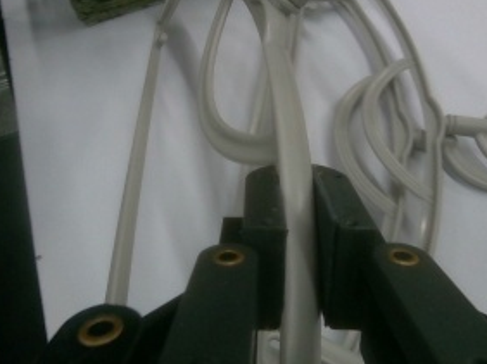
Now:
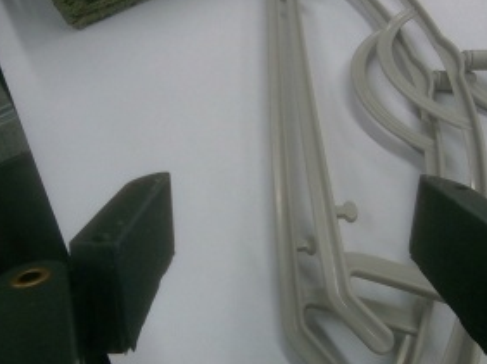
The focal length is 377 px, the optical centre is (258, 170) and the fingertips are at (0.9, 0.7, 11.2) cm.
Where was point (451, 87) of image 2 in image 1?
[426, 151]
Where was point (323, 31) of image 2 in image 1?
[321, 65]
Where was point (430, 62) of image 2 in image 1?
[417, 118]
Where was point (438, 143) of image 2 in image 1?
[398, 207]
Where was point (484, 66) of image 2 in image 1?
[466, 133]
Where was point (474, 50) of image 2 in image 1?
[458, 116]
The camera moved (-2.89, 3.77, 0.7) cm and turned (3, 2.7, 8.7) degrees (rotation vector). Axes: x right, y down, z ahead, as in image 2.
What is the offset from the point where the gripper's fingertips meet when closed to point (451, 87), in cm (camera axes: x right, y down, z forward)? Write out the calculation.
In image 1: (426, 151)
Lens distortion: small
Without the rotation = (426, 151) rotated by (-3, -2.7, -8.7) degrees = (402, 148)
Disparity in y = 148 - 87 = 61 px
Pixels from centre = 148 - 170 = -22 px
Depth = (focal length * move down - pixels from centre * move ahead) / disparity = (377 * 3.77 - (-22) * 0.7) / 61 = (1421.29 - (-15.4)) / 61 = 1436.69 / 61 = 23.6 cm
Right of the camera ~ 12.2 cm
Down from the camera ~ -5.3 cm
From the fingertips = (right, down, depth) - fingertips = (12.2, -5.3, 23.6) - (0.9, 0.7, 11.2) = (11.3, -6.0, 12.4) cm
If I closed now, would that point be between the fingertips? no
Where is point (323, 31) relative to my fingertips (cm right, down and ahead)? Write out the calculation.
In image 1: (321, 65)
Lens distortion: small
Without the rotation = (321, 65) rotated by (-3, -2.7, -8.7) degrees = (287, 80)
Disparity in y = 80 - 31 = 49 px
Pixels from centre = 80 - 170 = -90 px
Depth = (focal length * move down - pixels from centre * move ahead) / disparity = (377 * 3.77 - (-90) * 0.7) / 49 = (1421.29 - (-63)) / 49 = 1484.29 / 49 = 30.3 cm
Right of the camera = (x - centre x) * depth / focal length = (323 - 258) * 30.3 / 377 = 5.2 cm
Down from the camera = (y - centre y) * depth / focal length = (31 - 170) * 30.3 / 377 = -11.2 cm
From the fingertips = (right, down, depth) - fingertips = (5.2, -11.2, 30.3) - (0.9, 0.7, 11.2) = (4.3, -11.9, 19.1) cm
If I closed now, would that point be between the fingertips? no
